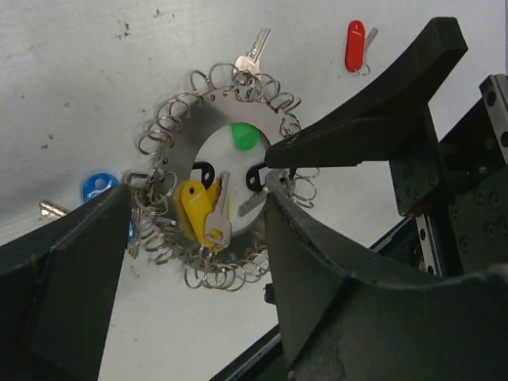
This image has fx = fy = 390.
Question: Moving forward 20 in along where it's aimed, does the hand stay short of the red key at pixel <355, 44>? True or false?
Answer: False

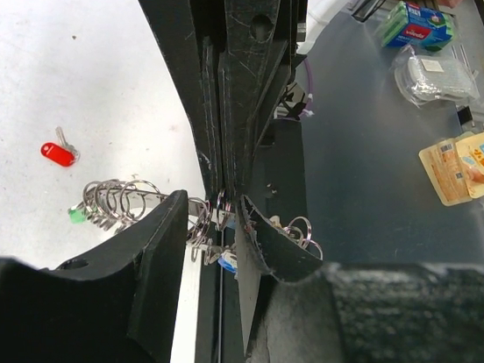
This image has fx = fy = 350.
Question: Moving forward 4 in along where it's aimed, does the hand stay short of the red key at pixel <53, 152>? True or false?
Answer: True

